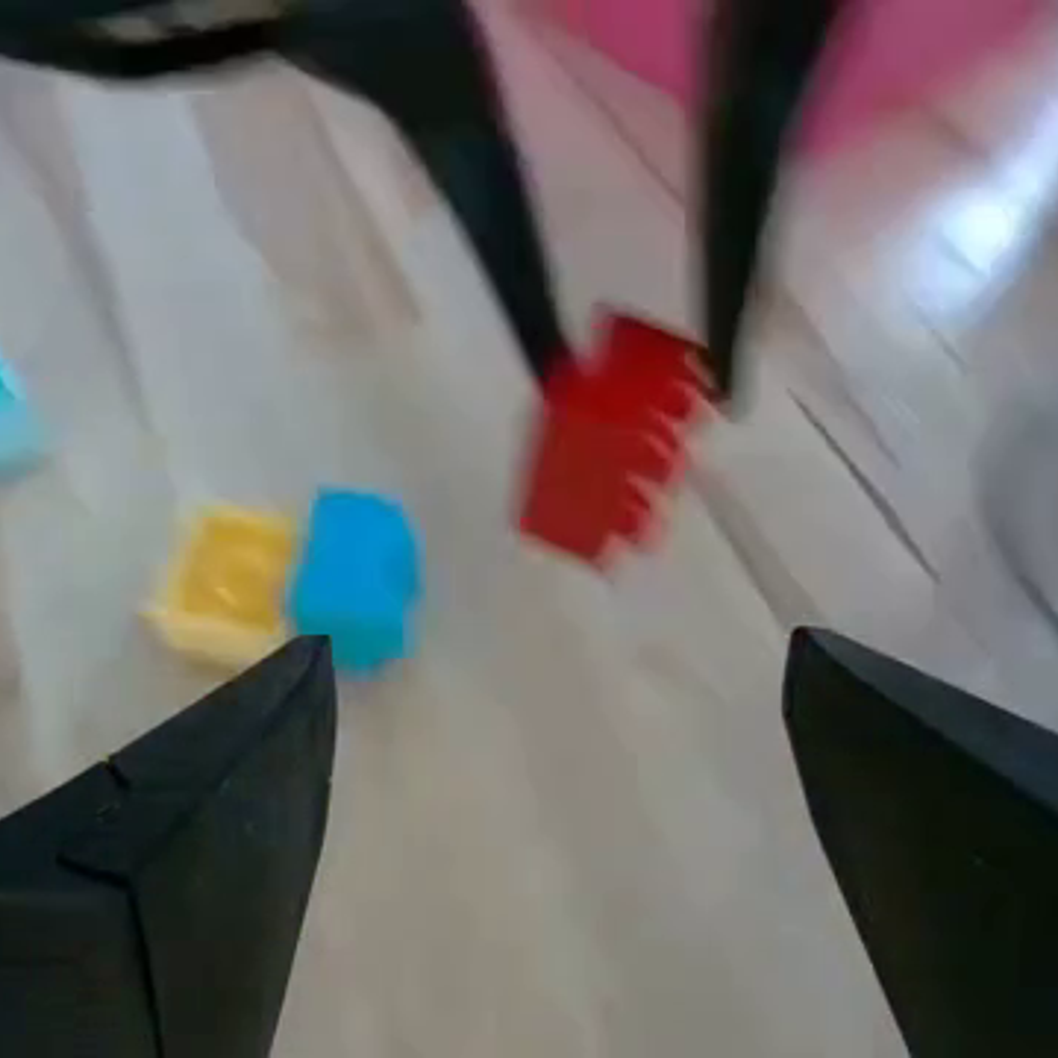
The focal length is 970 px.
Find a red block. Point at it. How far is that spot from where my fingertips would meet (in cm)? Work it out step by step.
Where the fingertips would meet: pixel (584, 691), depth: about 10.9 cm
Red block: pixel (624, 401), depth: about 15.6 cm
Ahead = object depth - fingertip depth = 15.6 - 10.9 = 4.7 cm
Right of the fingertips: about 1.1 cm
Down from the fingertips: about -3.9 cm
Total distance = sqrt(ahead^2 + right^2 + down^2) = sqrt(4.7^2 + 1.1^2 + (-3.9)^2) = 6.2 cm
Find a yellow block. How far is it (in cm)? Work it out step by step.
Pixel: (213, 612)
Edges: (208, 660), (238, 510)
Span in the image = sqrt((238 - 208)^2 + (660 - 510)^2) = 153 px
True span: about 3.6 cm
Depth = focal length * true span / span in the image = 970 * 3.6 / 153 = 22.8 cm
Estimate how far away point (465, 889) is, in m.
0.21
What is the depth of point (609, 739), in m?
0.23
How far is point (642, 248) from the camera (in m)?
0.31
